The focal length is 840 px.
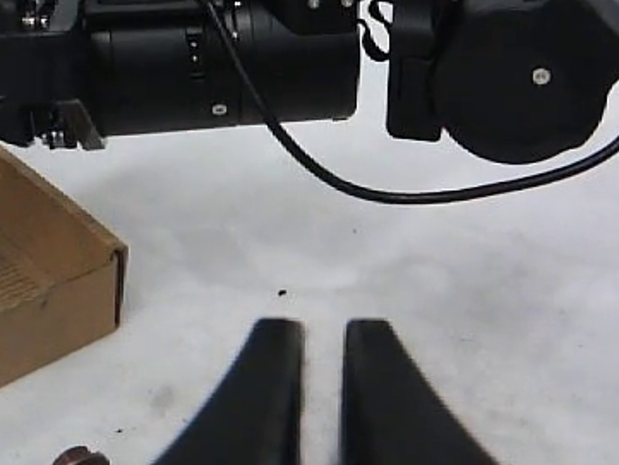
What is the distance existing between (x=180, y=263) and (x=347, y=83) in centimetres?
14.2

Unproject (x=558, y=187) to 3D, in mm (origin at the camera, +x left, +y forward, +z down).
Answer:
(-150, 509, -27)

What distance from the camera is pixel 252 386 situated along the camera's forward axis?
3.78 inches

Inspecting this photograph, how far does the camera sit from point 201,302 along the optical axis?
386mm

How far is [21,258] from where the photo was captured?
39.9cm

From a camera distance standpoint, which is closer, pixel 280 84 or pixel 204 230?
pixel 280 84

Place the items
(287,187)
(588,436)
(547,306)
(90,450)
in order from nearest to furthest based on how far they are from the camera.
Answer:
(90,450) → (588,436) → (547,306) → (287,187)

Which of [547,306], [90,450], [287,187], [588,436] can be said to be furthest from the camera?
[287,187]

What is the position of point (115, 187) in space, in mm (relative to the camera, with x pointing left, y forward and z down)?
(106, 463, -25)

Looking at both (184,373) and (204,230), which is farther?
(204,230)

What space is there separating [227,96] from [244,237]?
138 mm

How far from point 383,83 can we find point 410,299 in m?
0.261

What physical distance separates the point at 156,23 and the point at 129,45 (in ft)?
0.042

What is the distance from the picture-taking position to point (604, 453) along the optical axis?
0.335 metres

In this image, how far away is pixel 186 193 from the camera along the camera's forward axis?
0.465 meters

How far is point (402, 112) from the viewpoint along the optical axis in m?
0.321

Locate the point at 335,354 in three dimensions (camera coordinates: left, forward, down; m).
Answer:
(-0.011, 0.366, 0.051)

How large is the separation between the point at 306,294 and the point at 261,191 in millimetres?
94

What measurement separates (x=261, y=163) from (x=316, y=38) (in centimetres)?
20.3

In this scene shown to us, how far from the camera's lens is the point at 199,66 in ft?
0.978

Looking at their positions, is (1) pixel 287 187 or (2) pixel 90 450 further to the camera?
(1) pixel 287 187

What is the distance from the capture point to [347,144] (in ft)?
1.745

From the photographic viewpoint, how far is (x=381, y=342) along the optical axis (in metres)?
0.109
